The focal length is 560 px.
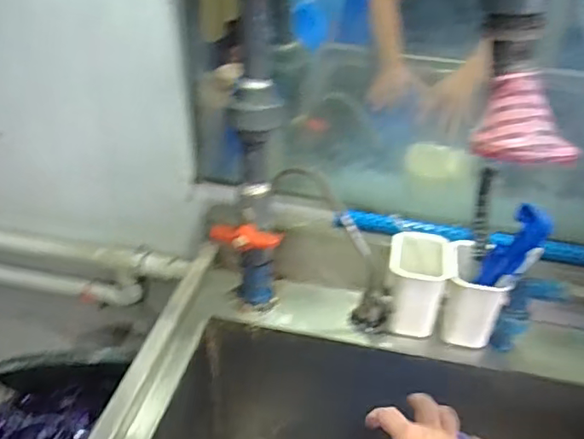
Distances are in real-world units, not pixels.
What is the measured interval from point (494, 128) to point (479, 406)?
113.9 cm

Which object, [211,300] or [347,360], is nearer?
[211,300]

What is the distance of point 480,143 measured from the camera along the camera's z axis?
1.217 feet

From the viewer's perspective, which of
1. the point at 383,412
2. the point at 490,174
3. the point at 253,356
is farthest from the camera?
the point at 253,356

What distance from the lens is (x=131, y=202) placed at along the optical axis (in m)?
1.05

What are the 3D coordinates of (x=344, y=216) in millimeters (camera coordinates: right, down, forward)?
(67, -4, 725)

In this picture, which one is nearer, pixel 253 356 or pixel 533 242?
pixel 533 242

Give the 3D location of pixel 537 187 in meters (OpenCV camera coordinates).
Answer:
(0.341, -0.044, 0.781)

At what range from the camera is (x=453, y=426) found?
54.0cm

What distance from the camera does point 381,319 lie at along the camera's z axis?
30.53 inches

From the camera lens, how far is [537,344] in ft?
2.52

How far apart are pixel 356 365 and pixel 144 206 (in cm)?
53.3

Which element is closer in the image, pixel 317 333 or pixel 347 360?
pixel 317 333

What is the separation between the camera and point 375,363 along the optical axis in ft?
3.79

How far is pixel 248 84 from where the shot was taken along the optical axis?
68.8 centimetres

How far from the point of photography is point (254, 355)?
44.64 inches

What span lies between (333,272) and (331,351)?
379mm

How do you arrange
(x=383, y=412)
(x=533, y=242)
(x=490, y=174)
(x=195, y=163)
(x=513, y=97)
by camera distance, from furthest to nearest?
(x=195, y=163)
(x=490, y=174)
(x=533, y=242)
(x=383, y=412)
(x=513, y=97)

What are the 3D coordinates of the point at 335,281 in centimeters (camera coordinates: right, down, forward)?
(6.5, 9.2, 83.9)

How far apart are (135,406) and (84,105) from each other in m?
0.53

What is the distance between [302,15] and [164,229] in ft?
4.02

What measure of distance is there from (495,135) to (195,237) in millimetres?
660

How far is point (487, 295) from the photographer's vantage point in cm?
70.2
